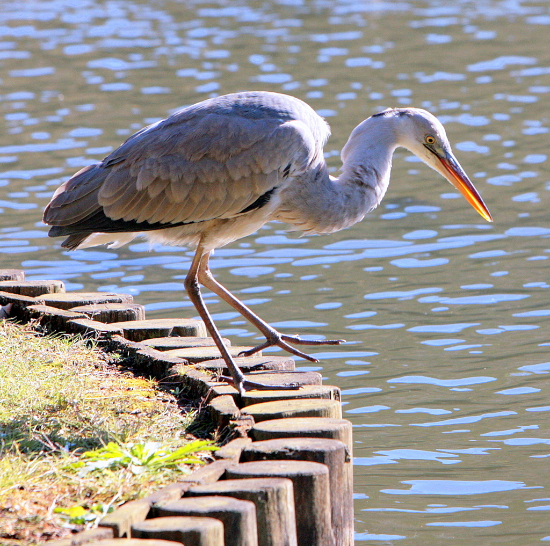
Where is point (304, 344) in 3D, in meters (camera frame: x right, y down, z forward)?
(0.18, 0.43, 11.36)

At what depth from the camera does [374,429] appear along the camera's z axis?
12023 mm

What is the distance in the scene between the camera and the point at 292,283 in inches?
675

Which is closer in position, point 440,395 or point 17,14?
point 440,395

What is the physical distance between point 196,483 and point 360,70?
2601cm

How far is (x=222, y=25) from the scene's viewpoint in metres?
40.7

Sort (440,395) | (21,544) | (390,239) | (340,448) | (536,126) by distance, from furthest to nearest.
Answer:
(536,126)
(390,239)
(440,395)
(340,448)
(21,544)

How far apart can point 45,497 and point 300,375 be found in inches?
109

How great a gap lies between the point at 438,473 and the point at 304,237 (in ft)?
29.9

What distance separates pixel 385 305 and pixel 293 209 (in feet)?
15.9

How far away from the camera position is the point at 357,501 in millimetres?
10289

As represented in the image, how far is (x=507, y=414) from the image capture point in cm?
1228

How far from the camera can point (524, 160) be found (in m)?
23.6

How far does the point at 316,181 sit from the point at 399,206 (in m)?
10.3

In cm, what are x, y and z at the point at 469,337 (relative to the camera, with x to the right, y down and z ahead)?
(151, 50, 1473)

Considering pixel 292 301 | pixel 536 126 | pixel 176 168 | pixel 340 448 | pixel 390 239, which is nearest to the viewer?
pixel 340 448

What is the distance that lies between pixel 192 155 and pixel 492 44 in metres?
26.2

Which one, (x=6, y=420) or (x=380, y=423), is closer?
(x=6, y=420)

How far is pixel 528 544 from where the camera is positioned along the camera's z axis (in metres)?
9.34

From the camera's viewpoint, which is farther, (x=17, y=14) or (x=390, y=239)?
(x=17, y=14)

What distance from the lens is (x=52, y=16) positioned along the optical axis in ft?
143

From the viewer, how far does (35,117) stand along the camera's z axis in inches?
1109

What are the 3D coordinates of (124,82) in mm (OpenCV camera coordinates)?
(-2507, -3176, 31672)
